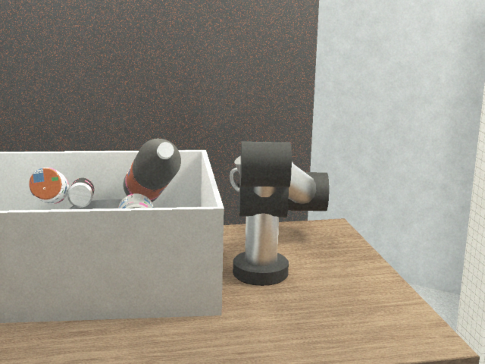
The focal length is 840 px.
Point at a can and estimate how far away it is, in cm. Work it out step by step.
Pixel: (80, 192)
Opposite edges: (67, 192), (93, 192)
Size in the image = 93 - 67 = 26 px
Real size ≈ 5.4 cm
Distance from the camera = focal length * real size / size in the image = 840 * 5.4 / 26 = 174.5 cm
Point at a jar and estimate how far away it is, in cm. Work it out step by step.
Pixel: (48, 185)
Opposite edges: (41, 200), (56, 171)
Size in the image = sqrt((56 - 41)^2 + (200 - 171)^2) = 33 px
Real size ≈ 6.6 cm
Distance from the camera = focal length * real size / size in the image = 840 * 6.6 / 33 = 168.0 cm
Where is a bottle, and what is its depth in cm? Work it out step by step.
Pixel: (152, 169)
Opposite edges: (133, 160), (170, 180)
Size in the image = sqrt((170 - 133)^2 + (180 - 160)^2) = 42 px
Real size ≈ 8.4 cm
Distance from the camera = focal length * real size / size in the image = 840 * 8.4 / 42 = 168.0 cm
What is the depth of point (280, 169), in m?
1.661
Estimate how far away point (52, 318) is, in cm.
159.0
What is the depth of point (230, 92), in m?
2.351
